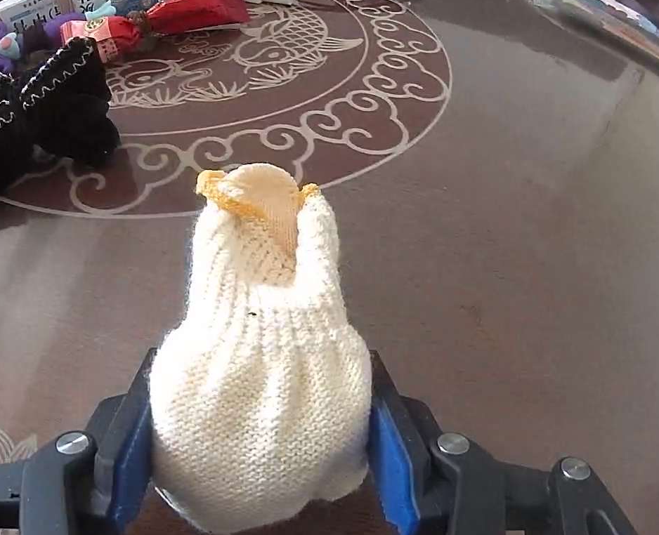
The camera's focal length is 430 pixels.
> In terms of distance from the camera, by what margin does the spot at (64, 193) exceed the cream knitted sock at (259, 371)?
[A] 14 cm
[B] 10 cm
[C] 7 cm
C
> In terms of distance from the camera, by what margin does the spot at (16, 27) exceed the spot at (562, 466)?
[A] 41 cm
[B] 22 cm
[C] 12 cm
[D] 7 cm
C
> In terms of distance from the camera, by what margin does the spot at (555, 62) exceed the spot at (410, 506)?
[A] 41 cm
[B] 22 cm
B
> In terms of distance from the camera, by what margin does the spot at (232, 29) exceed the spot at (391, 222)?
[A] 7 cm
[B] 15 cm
A
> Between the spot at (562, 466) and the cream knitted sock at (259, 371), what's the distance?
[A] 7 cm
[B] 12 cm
A
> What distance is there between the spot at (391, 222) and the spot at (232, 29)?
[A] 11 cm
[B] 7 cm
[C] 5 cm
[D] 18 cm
D
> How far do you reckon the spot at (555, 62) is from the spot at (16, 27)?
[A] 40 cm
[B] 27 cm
A
